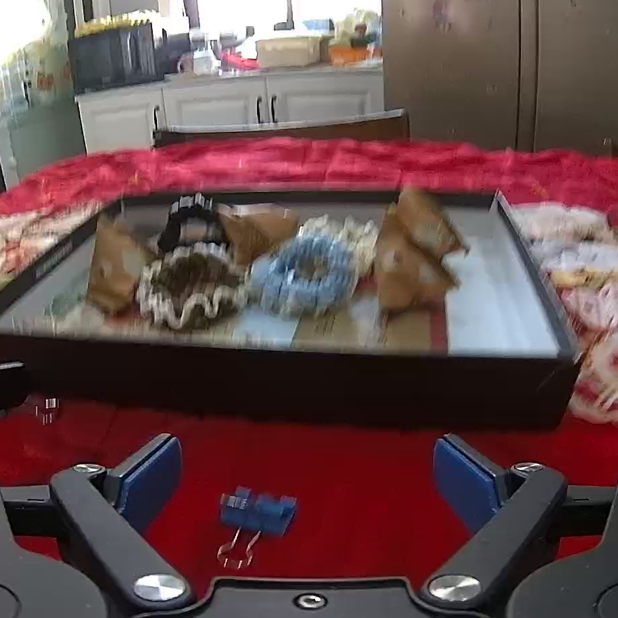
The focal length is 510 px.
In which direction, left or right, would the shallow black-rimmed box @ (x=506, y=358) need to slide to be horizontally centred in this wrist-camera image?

left

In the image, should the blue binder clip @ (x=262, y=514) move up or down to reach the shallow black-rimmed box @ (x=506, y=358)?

up

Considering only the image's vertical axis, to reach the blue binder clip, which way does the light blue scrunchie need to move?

down

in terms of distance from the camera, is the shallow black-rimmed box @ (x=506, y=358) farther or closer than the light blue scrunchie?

closer

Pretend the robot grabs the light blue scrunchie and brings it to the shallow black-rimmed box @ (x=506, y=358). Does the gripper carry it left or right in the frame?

right

